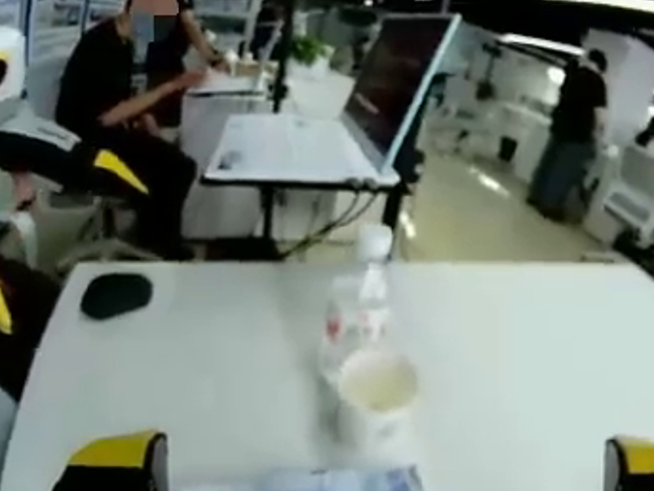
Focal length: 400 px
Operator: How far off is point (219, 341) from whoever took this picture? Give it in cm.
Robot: 44.2
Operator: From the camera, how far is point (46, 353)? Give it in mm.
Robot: 370
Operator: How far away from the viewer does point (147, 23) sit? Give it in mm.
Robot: 1341
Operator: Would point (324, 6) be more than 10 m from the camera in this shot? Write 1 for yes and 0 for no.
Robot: 0
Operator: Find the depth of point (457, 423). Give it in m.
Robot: 0.376
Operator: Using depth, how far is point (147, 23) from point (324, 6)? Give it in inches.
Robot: 161.4
